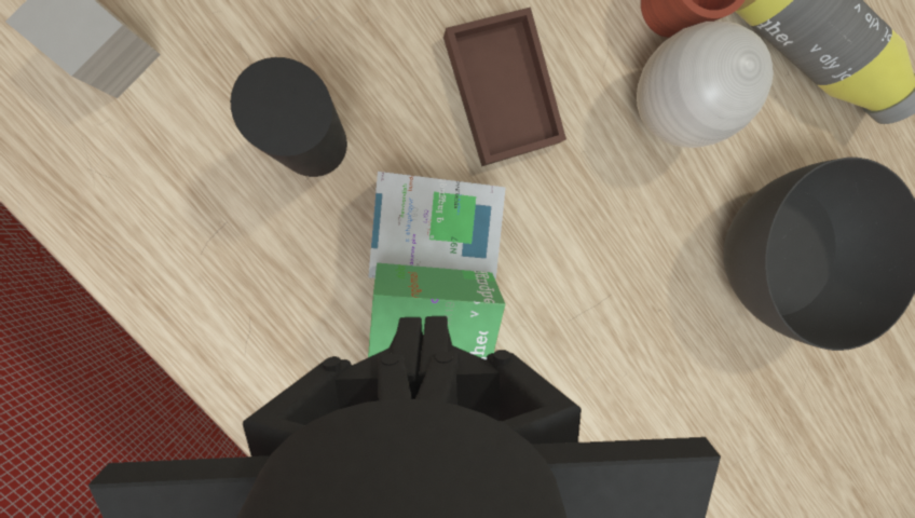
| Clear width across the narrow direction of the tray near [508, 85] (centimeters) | 4.5 |
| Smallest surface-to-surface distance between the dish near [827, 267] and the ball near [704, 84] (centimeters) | 4.2 |
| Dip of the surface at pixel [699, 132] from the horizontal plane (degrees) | 66 |
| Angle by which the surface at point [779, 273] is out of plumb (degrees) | 90 |
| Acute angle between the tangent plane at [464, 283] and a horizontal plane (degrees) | 68 |
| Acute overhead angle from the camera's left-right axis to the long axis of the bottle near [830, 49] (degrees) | 32 |
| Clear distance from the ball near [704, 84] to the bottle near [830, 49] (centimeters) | 3.7 |
